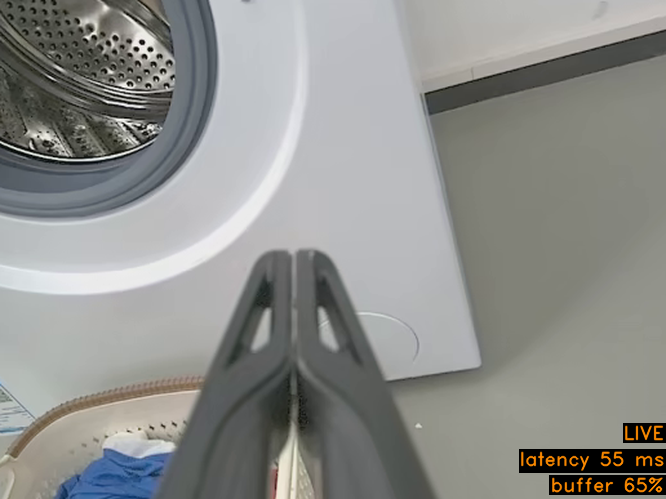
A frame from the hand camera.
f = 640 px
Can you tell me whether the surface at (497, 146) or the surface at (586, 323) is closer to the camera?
the surface at (586, 323)

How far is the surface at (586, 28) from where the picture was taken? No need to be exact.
~104 cm

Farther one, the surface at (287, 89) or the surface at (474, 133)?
the surface at (474, 133)

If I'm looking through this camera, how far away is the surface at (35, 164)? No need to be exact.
~61 cm

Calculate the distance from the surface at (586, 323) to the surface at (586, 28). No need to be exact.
~55 cm

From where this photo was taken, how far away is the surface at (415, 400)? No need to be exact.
~70 cm

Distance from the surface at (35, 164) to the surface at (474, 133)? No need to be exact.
~70 cm

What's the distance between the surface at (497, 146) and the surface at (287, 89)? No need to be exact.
~60 cm

